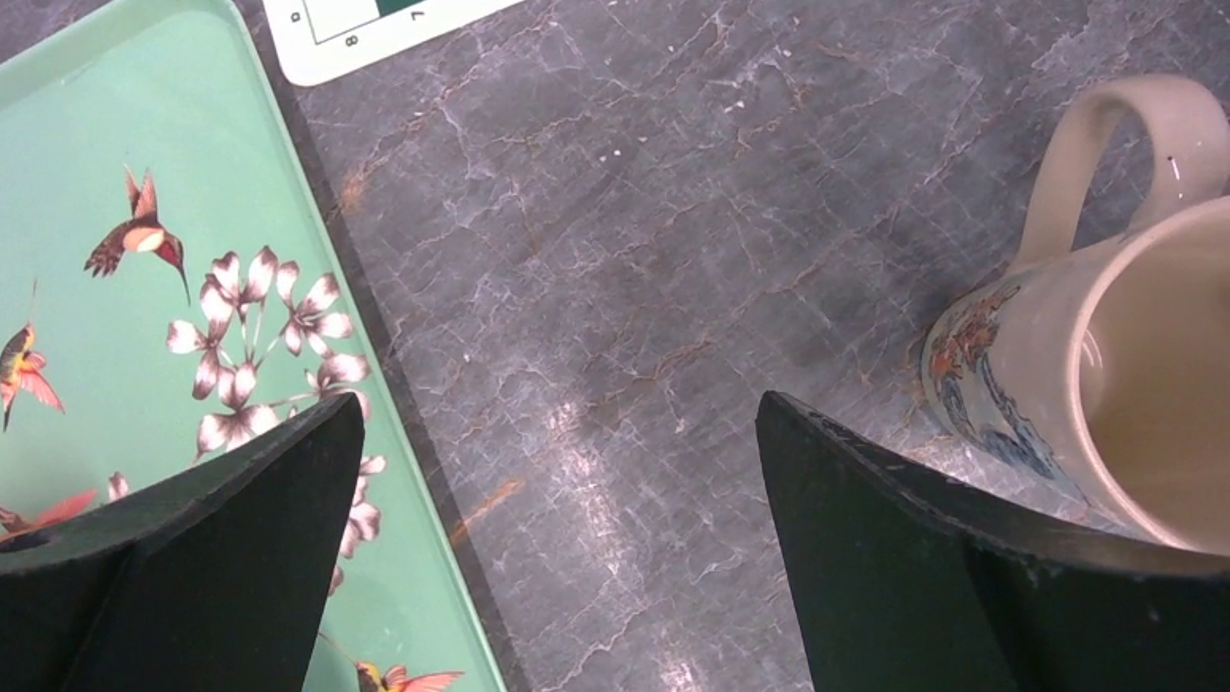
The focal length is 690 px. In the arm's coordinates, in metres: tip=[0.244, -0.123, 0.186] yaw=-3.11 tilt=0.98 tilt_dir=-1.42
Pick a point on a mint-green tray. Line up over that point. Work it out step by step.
Mint-green tray: pixel (138, 91)
Going straight down, the gripper lands at: (628, 395)
Gap right in the image ≈ -0.259 m
Gap up in the image ≈ 0.162 m
Image right, in the arm's axes = (cos(yaw), sin(yaw)) = (cos(-3.11), sin(-3.11)) = (-1.000, -0.032)
Image up, in the arm's axes = (-sin(yaw), cos(yaw)) = (0.032, -1.000)
Move = gap right × image right + gap up × image up = -0.259 × (-1.000, -0.032) + 0.162 × (0.032, -1.000) = (0.264, -0.154) m
Goal = tip + move = (0.244, -0.123) + (0.264, -0.154) = (0.508, -0.277) m
Length of the move = √(0.264² + (-0.154)²) = 0.306 m
Lined up to begin with (within 0.02 m)? 0.306 ≥ 0.02, so no
